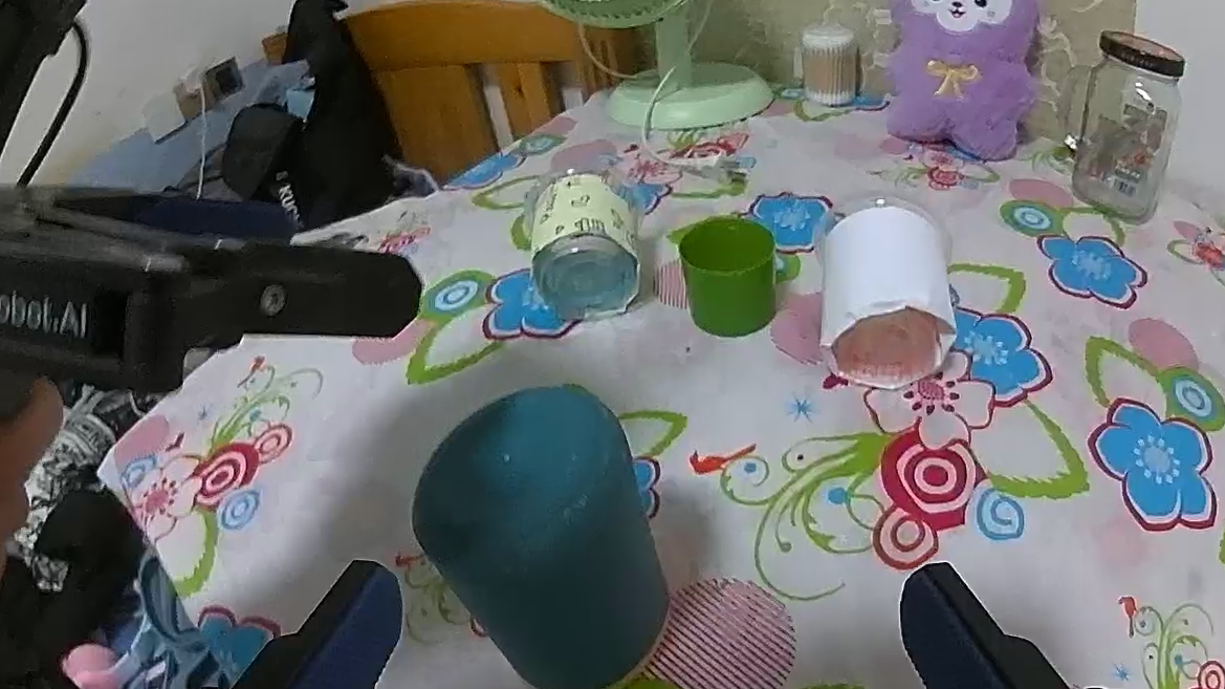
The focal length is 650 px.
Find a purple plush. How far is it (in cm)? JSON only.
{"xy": [965, 7], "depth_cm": 42.8}
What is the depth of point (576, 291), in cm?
36.6
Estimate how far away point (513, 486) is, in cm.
15.8
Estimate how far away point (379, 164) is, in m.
1.03
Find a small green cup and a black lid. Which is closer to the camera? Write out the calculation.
Small green cup: pixel (726, 253), depth: about 36.5 cm
Black lid: pixel (1134, 49), depth: about 31.7 cm
Comparison: 31.7 < 36.5
Closer to the camera: black lid
